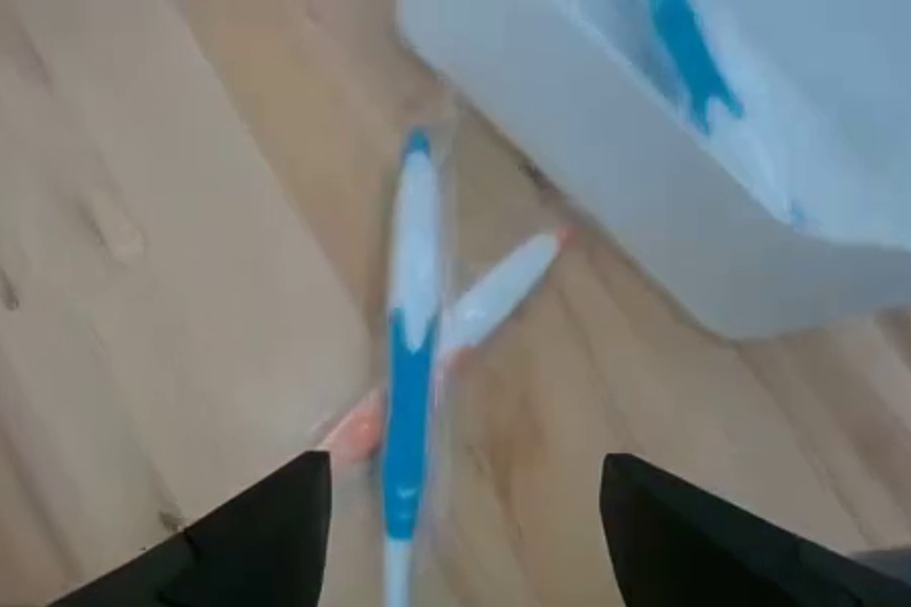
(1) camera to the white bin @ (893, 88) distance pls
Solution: Seen from the camera, the white bin lies at a depth of 244 millimeters.
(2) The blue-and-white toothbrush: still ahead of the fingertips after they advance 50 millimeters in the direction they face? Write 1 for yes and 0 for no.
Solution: 1
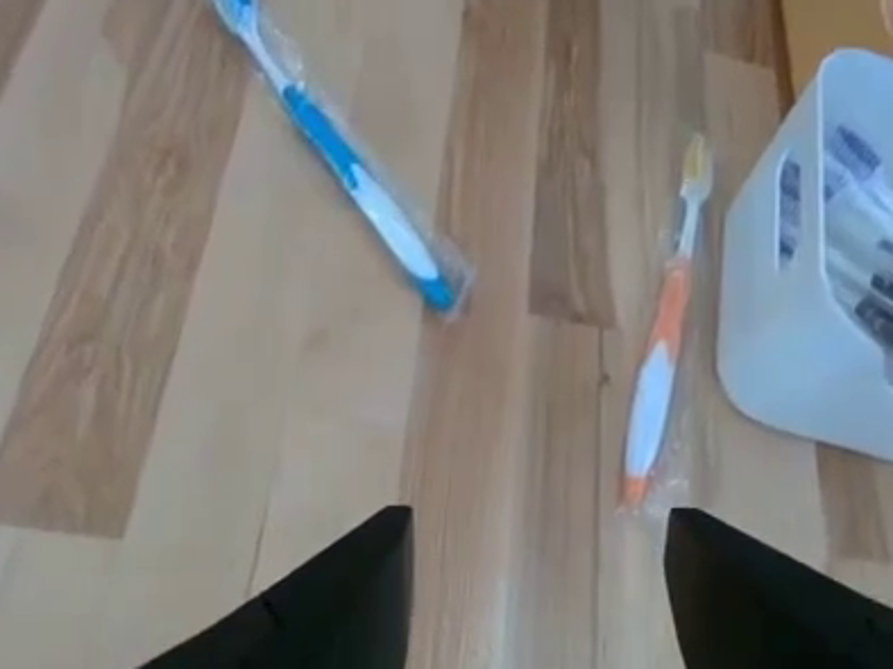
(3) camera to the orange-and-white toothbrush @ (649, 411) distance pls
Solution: Seen from the camera, the orange-and-white toothbrush @ (649, 411) lies at a depth of 297 millimeters.
